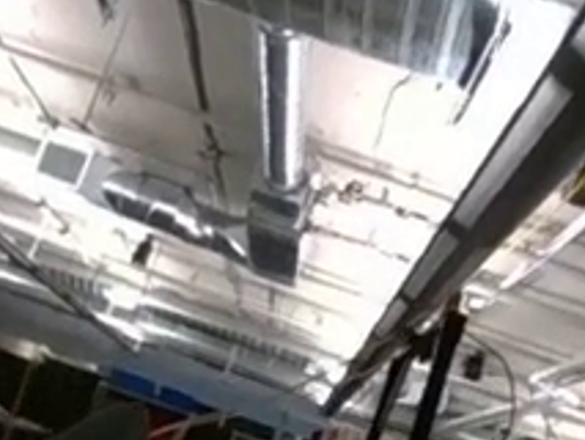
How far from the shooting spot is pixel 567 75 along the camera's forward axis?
5.912 feet

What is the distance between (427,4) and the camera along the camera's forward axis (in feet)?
7.519

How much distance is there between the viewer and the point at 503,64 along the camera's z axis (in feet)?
7.779

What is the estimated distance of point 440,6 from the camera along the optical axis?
2.283 m
